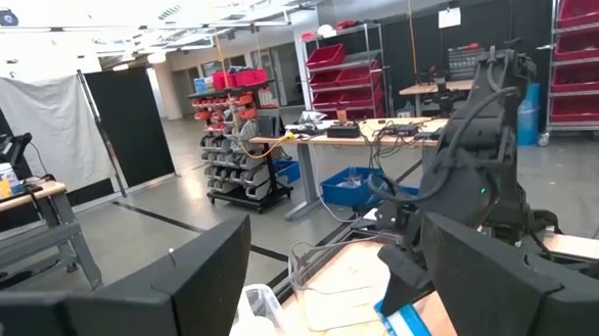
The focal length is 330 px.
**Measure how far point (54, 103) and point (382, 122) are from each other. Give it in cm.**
409.3 cm

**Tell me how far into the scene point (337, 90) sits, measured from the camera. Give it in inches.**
204.0 in

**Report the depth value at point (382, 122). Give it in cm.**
268.7 cm

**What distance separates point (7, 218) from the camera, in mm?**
3060 mm

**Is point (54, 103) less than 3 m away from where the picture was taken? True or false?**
false

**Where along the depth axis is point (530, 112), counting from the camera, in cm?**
367.7 cm

